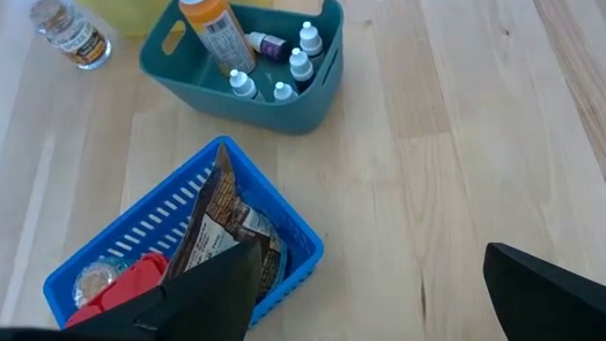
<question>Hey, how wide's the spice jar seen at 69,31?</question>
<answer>Roughly 0.036 meters</answer>
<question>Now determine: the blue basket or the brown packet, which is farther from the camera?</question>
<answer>The blue basket</answer>
